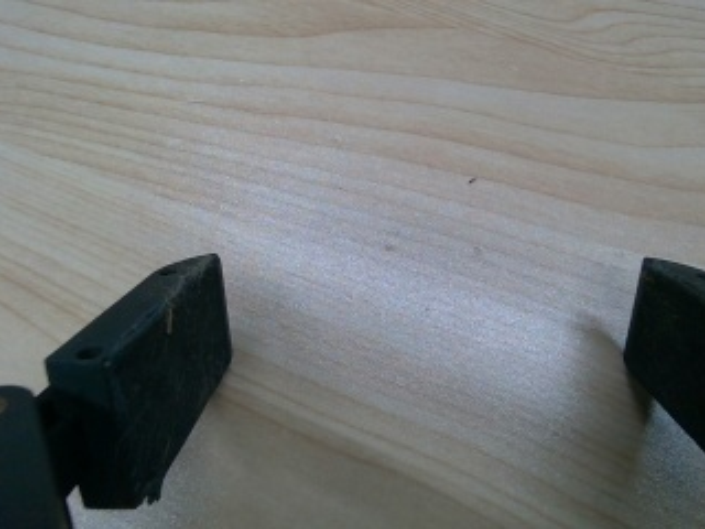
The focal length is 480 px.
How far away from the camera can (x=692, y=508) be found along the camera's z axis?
0.083m

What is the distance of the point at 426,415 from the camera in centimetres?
9.3

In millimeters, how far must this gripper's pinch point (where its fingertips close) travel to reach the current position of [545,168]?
45

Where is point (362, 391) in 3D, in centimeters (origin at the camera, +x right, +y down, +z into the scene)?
(0.2, 2.5, 9.6)

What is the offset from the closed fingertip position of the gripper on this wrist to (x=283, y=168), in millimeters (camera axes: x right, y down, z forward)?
(-35, -31, 11)

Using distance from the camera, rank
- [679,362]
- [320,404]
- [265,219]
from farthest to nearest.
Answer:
[265,219] → [320,404] → [679,362]

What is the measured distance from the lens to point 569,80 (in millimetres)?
132

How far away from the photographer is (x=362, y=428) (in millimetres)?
93

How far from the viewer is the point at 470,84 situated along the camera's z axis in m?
0.133

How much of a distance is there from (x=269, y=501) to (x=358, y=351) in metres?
0.032

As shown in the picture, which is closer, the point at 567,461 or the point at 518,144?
the point at 567,461

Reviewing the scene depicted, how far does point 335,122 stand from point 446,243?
0.046 metres

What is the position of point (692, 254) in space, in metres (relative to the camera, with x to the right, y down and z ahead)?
(0.079, -0.002, 0.105)

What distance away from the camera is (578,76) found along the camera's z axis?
0.434 ft

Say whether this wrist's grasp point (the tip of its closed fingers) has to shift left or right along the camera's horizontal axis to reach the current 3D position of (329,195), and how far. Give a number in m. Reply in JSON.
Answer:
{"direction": "left", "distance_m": 0.023}

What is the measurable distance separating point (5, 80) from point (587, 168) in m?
0.162

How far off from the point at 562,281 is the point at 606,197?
0.027 meters

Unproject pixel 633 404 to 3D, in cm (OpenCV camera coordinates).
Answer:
(5.6, 2.8, 9.1)

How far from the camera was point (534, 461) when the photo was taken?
0.289 feet

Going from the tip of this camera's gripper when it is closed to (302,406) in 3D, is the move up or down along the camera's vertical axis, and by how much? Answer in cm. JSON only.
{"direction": "down", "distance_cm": 2.2}

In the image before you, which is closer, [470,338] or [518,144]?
[470,338]

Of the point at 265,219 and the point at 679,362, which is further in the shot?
the point at 265,219

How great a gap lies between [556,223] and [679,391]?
4.9 cm

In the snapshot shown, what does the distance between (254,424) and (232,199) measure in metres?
0.054

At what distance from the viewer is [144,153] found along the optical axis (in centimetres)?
12.8

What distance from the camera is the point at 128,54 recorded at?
0.145 metres

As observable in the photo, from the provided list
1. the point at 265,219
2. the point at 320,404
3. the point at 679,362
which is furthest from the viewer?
the point at 265,219
